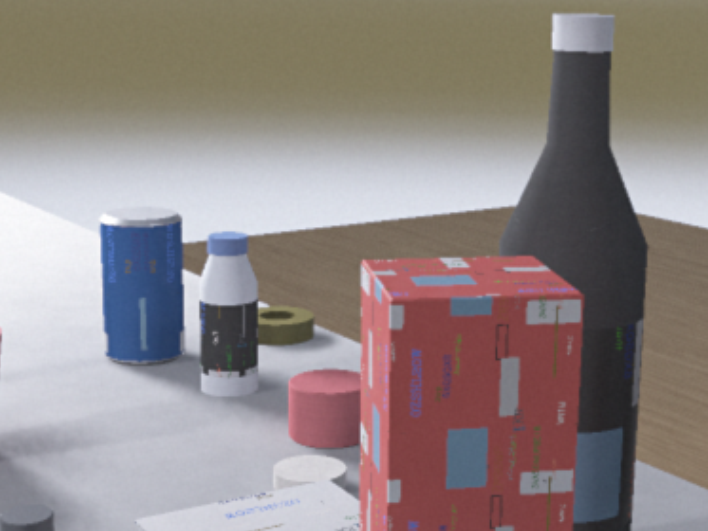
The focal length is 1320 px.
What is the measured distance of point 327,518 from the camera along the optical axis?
748mm

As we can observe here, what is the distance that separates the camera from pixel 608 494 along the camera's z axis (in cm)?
66.7

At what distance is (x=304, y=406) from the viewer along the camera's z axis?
90.4 centimetres

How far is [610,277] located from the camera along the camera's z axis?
0.640 meters

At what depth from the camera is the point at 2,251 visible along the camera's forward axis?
5.014 feet

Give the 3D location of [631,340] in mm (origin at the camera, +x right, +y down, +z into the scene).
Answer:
(139, 38, 656)

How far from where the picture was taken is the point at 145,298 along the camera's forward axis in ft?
3.537

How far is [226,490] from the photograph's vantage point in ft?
2.739

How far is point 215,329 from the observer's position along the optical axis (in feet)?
3.303

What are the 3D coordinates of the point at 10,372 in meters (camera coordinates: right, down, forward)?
(-0.274, 0.086, 1.076)

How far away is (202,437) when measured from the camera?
36.59 inches
